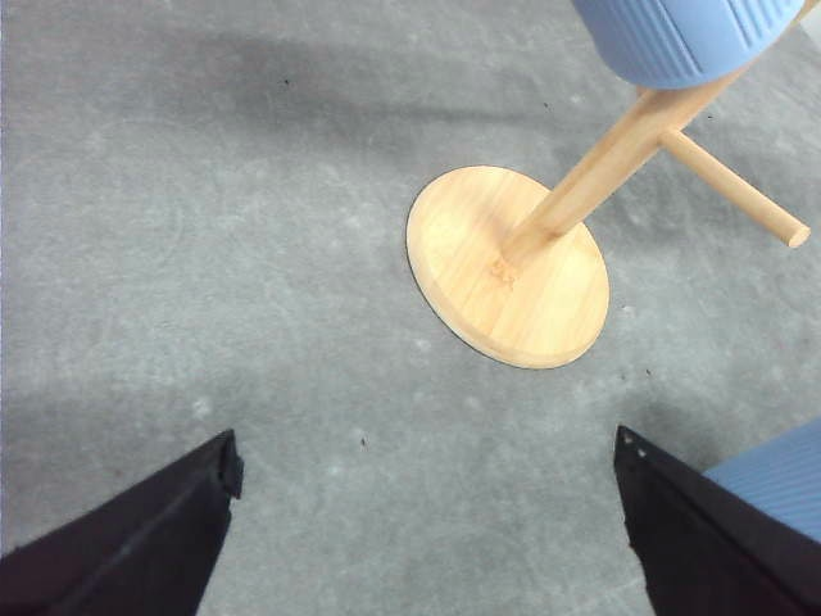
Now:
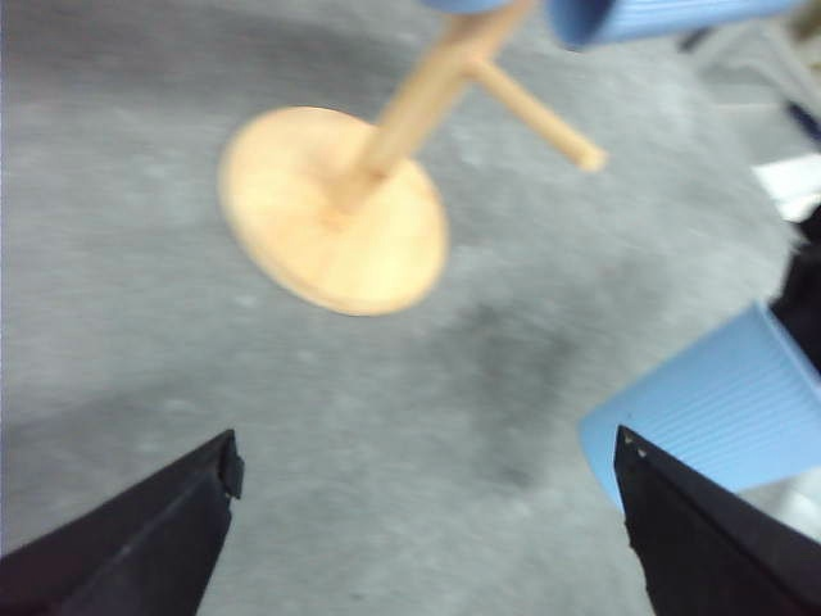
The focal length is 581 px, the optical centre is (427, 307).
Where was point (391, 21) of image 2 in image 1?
[563, 85]
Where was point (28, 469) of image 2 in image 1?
hidden
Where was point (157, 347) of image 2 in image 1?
[346, 380]
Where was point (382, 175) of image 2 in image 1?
[556, 235]
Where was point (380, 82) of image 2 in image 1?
[550, 143]
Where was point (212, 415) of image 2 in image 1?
[388, 449]
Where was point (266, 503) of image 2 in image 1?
[431, 542]
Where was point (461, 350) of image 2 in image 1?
[621, 413]
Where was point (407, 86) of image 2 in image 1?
[597, 152]
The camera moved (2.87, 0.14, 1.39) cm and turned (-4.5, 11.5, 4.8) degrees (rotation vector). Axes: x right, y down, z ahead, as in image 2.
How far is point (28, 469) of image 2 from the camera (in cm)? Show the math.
In image 1: hidden, so can't triangulate
Estimated depth ≈ 23.4 cm
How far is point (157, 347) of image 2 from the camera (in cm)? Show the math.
In image 1: (346, 380)
Lens distortion: small
With the camera's turn undone = (346, 380) rotated by (4.5, -11.5, -4.8) degrees = (228, 348)
Shift in x = 228 - 157 = 71 px
Pixels from centre = 228 - 427 = -199 px
Depth = (focal length · move right - pixels from centre · move ahead) / shift = (581 · 2.87 - (-199) · 1.39) / 71 = (1667.47 - (-276.61)) / 71 = 1944.08 / 71 = 27.4 cm
